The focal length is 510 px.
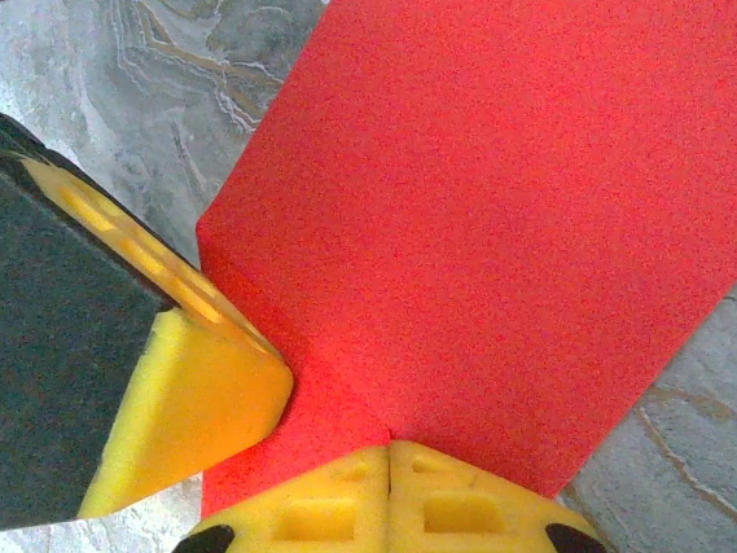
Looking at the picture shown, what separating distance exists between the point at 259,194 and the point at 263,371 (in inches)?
1.73

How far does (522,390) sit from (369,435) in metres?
0.032

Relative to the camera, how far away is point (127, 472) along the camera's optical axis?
0.257 ft

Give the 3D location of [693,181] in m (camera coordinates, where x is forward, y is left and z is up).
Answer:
(0.078, -0.051, 0.015)

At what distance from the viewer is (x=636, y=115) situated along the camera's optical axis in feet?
0.272

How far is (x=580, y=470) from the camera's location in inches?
3.22

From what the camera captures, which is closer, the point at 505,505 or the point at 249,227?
the point at 505,505

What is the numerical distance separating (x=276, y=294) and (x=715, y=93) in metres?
0.090

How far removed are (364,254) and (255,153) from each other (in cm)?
3.9

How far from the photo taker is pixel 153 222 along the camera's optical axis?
13.6 cm

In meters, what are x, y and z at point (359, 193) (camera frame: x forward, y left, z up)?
(0.106, 0.002, 0.017)

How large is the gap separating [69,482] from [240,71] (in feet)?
0.317

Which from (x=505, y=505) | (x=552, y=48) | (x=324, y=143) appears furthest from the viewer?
(x=324, y=143)

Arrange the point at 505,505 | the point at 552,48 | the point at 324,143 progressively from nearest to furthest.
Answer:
the point at 505,505, the point at 552,48, the point at 324,143

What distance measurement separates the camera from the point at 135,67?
146 millimetres

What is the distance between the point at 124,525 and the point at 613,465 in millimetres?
119

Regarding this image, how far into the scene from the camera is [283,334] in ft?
0.367

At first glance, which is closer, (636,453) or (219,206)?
(636,453)

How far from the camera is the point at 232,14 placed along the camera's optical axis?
12.9 centimetres

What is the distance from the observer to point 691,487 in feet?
0.244

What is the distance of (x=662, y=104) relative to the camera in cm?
8.1

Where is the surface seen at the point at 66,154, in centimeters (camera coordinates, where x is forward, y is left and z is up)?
(15.7, 9.3, 3.7)

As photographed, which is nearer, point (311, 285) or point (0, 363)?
point (0, 363)
